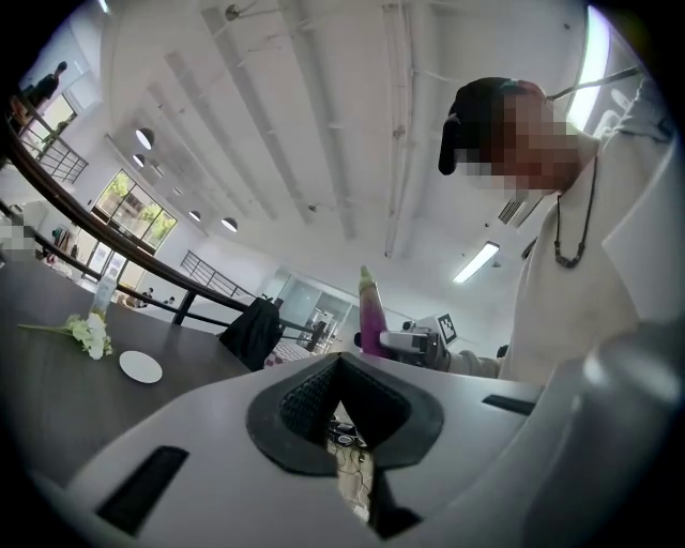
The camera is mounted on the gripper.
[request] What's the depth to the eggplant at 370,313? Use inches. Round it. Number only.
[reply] 10
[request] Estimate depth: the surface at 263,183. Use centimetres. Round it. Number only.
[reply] 387
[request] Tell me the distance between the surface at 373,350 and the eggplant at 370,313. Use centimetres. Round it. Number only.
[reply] 6
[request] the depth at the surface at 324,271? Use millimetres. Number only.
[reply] 4353
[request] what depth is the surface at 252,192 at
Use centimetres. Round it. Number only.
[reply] 412
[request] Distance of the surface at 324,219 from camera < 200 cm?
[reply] No
